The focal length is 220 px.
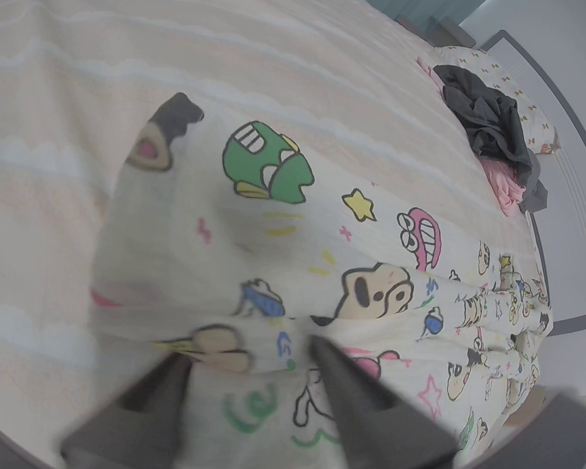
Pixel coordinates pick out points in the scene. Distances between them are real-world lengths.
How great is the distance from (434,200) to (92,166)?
0.824 ft

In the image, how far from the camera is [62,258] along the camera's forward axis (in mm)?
52

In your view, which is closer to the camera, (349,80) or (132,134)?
(132,134)

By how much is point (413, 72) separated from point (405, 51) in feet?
0.54

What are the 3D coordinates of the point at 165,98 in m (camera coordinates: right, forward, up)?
(-0.065, 0.089, 0.073)

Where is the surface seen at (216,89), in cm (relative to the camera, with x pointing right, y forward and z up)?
(-4.3, 10.9, 8.8)

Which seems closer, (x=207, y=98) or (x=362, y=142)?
(x=207, y=98)

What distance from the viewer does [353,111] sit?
16.9cm

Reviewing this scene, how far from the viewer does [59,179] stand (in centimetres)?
5.5

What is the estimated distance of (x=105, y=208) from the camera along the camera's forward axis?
0.204ft

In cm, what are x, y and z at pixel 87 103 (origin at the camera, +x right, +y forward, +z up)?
(-9.9, 6.6, 6.6)

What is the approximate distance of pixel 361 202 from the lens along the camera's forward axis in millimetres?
131

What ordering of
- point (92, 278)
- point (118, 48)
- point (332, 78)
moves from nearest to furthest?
point (92, 278) → point (118, 48) → point (332, 78)

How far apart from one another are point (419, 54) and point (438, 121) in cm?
46.7

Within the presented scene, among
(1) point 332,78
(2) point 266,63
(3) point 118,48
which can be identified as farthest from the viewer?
(1) point 332,78

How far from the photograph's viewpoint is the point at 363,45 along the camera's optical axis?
27.1 cm

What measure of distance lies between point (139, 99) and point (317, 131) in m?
0.11

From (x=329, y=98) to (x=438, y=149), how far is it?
0.594ft

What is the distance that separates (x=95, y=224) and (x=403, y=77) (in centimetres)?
43.7

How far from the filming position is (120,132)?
0.240 feet

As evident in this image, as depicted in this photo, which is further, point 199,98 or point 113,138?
point 199,98

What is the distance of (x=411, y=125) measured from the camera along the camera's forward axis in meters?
0.22

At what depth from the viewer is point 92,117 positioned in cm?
6.6
